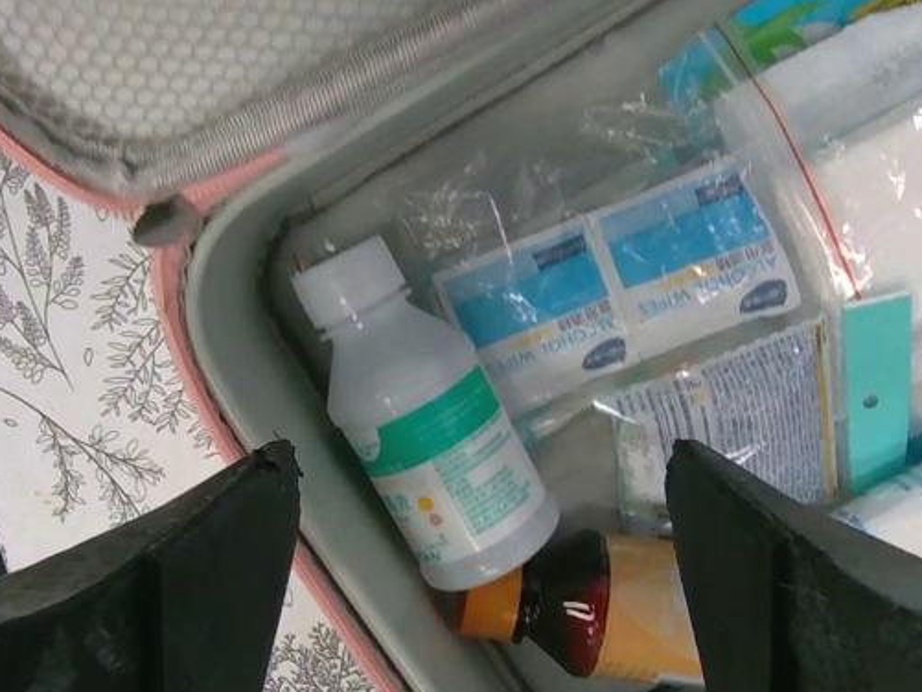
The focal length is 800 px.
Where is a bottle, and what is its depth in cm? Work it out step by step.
Position in the image: (416, 411)
Edges: (335, 256), (503, 573)
Size in pixels = √((503 − 335)² + (573 − 256)²) = 359 px
Actual size ≈ 9.9 cm
Distance from the camera = focal length × actual size ÷ size in pixels = 800 × 9.9 ÷ 359 = 22.1 cm
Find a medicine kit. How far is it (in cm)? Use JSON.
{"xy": [795, 168], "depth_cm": 22.1}
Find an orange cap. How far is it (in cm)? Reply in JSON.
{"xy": [492, 604], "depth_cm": 23.5}
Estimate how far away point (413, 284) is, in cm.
24.2
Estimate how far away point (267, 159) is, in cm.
16.3
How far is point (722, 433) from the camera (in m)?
0.24
